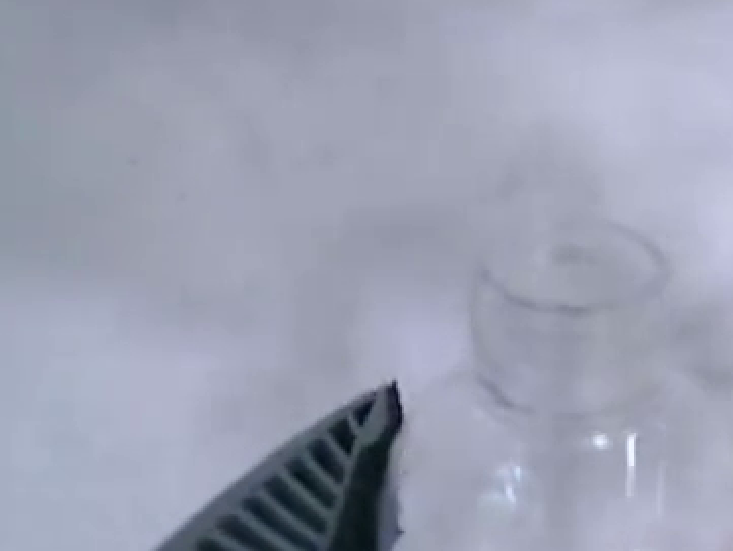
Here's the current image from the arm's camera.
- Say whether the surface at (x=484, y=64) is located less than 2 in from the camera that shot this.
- Nope.
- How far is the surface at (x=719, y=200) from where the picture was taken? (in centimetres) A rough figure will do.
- 12 cm.
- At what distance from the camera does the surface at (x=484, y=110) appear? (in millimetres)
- 117 mm.
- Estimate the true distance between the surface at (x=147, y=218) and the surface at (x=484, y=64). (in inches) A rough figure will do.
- 2 in.
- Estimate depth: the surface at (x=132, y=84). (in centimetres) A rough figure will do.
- 12 cm.
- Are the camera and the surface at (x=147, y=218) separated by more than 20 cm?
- Nope.
